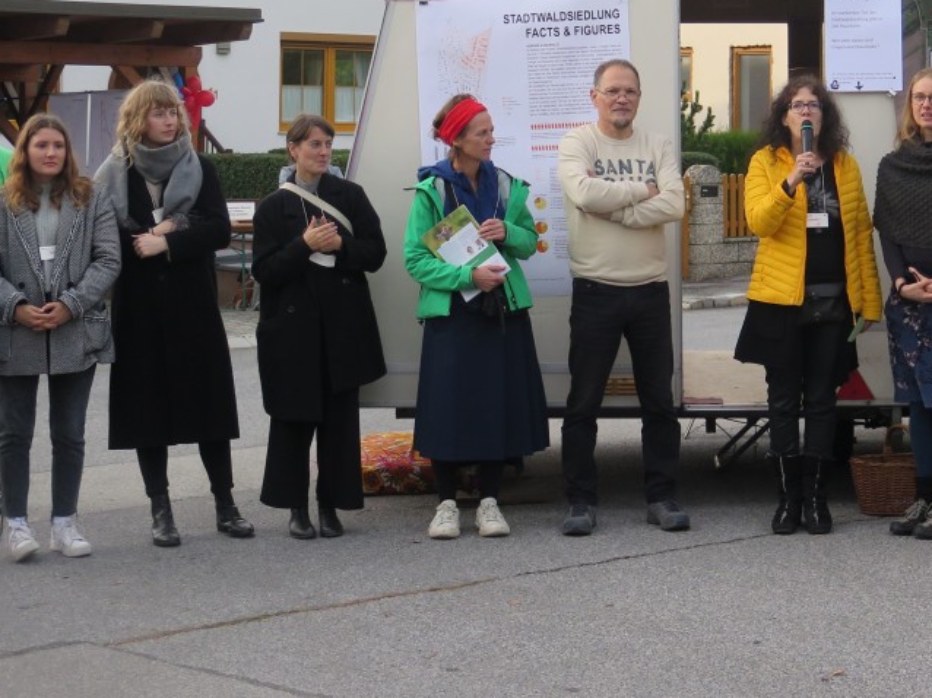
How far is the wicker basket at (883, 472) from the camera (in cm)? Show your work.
Opposite edges: (887, 427), (887, 517)
True span ≈ 39.0 cm
Span in the image = 517 - 427 = 90 px
Focal length ≈ 2050 px
Depth = focal length · true span / span in the image = 2050 · 39.0 / 90 = 888.3 cm
